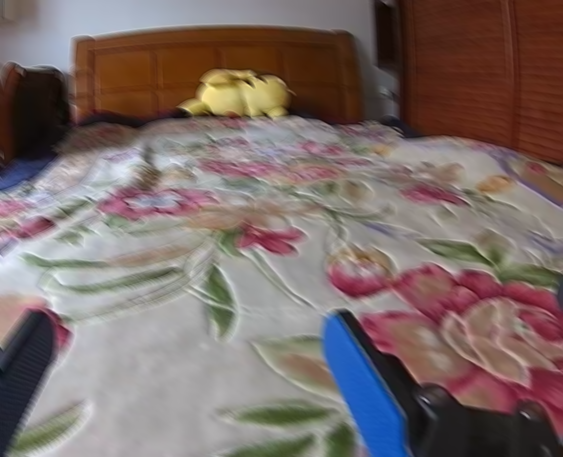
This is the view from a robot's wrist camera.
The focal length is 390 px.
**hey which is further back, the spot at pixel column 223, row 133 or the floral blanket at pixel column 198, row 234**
spot at pixel column 223, row 133

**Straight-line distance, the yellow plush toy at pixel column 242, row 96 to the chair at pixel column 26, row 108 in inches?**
33.5

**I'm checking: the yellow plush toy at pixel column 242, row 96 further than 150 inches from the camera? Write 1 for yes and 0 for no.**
0

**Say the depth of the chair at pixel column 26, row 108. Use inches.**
40.1

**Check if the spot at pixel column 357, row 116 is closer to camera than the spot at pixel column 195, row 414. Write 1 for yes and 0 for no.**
0

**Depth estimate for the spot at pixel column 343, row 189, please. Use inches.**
28.7

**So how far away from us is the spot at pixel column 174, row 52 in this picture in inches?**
64.4

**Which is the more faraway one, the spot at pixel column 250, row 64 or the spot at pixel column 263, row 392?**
spot at pixel column 250, row 64

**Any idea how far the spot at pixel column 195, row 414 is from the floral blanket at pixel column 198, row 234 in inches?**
12.4

